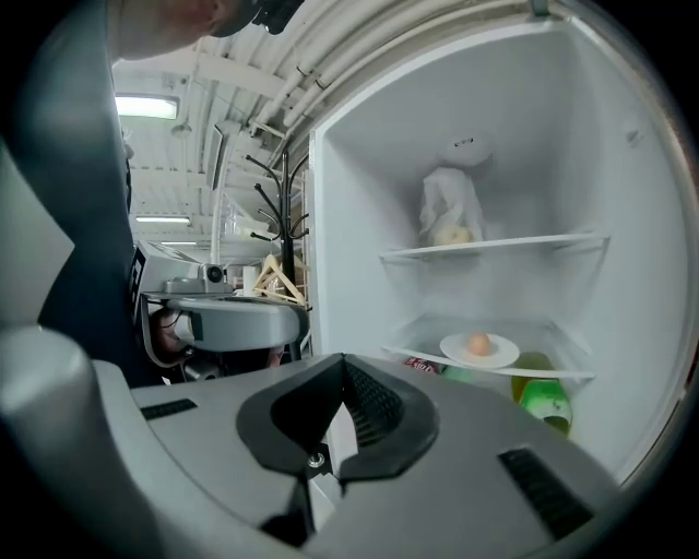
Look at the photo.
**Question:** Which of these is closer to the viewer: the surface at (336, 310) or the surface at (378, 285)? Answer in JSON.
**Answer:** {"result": "surface at (336, 310)"}

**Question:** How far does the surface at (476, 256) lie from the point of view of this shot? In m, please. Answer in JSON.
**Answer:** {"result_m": 0.439}

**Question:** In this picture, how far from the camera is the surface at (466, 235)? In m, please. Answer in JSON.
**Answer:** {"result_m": 0.331}

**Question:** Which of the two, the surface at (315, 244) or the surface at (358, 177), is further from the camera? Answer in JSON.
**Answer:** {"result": "surface at (358, 177)"}

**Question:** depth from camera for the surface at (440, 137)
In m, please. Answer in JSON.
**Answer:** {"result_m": 0.235}

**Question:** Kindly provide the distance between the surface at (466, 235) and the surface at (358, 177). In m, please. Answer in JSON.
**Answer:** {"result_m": 0.277}

